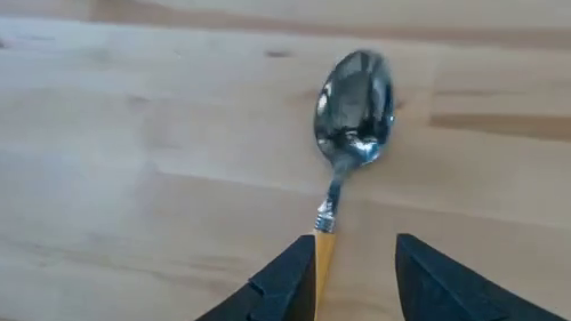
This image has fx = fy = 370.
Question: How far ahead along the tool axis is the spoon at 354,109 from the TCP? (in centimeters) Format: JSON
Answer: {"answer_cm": 10.7}

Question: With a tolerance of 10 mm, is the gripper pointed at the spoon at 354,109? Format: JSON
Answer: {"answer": false}

